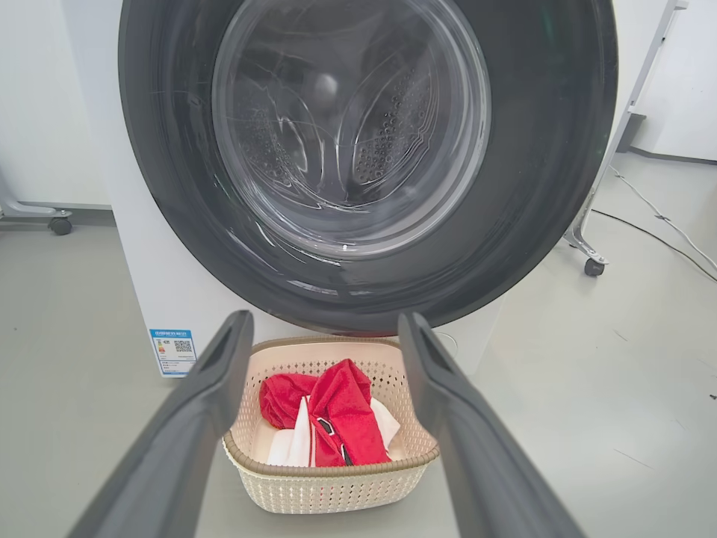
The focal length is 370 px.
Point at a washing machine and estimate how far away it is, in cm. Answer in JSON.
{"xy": [350, 143], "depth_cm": 47.0}
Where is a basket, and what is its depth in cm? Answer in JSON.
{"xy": [290, 490], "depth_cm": 41.0}
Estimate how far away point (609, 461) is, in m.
0.585
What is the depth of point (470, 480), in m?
0.060
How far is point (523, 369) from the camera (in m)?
0.755
